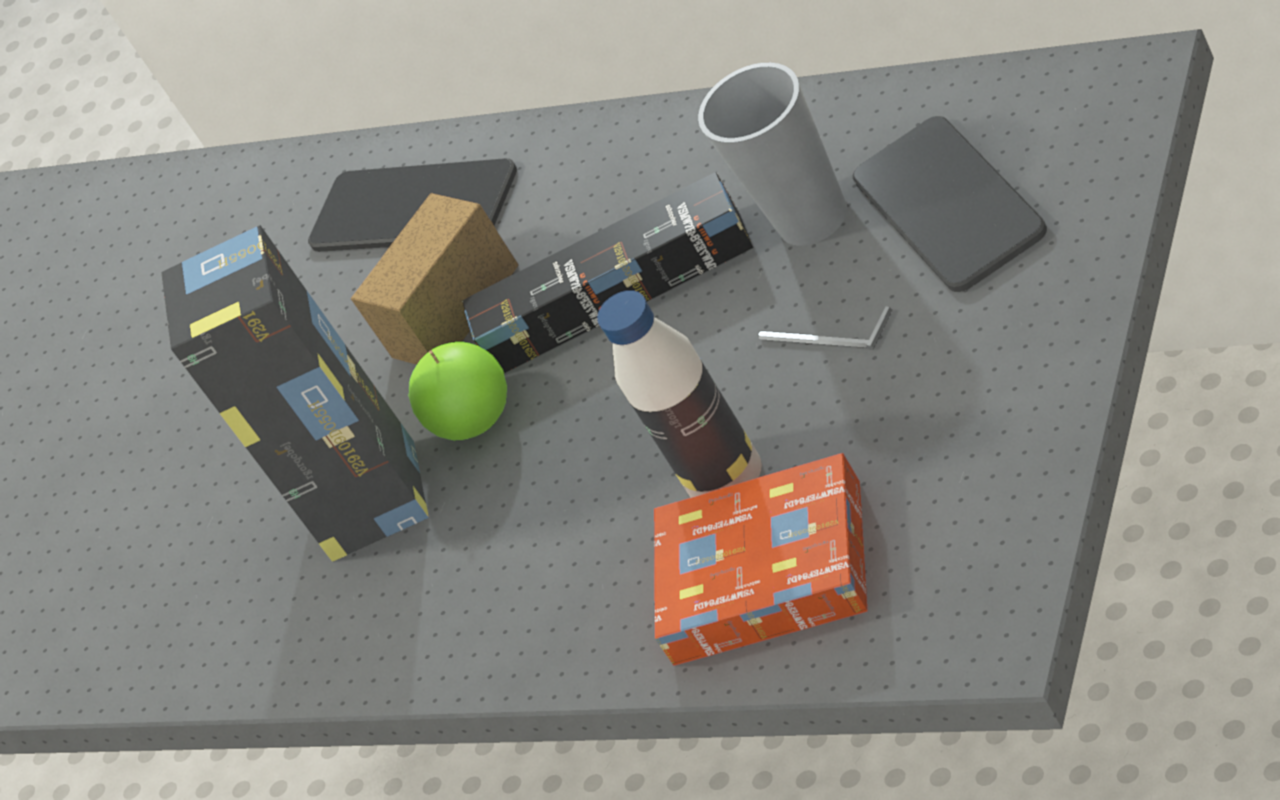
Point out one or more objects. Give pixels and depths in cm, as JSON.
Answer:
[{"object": "phone", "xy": [949, 203], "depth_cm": 222.7}, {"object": "bottle", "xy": [676, 398], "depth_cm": 208.5}]

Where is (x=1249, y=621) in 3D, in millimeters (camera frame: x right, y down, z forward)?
(465, 169, 2752)

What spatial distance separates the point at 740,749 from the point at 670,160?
668 millimetres

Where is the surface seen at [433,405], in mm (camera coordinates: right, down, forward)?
(-128, 3, 2245)

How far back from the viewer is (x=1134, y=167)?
7.192 ft

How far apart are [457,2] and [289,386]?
76.9 cm

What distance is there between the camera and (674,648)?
6.788ft

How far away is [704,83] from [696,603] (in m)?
0.873

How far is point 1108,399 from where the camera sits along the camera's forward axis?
2.076m

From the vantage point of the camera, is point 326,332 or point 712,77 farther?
point 712,77

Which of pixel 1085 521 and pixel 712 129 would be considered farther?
pixel 712 129

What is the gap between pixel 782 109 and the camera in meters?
2.250

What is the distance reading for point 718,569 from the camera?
207.6 centimetres

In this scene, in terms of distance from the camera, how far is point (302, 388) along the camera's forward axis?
2.159 m

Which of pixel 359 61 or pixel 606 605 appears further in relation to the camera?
pixel 359 61

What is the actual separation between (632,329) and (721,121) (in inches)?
9.20

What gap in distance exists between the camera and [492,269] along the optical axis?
235.2 cm

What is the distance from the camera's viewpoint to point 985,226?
2200mm
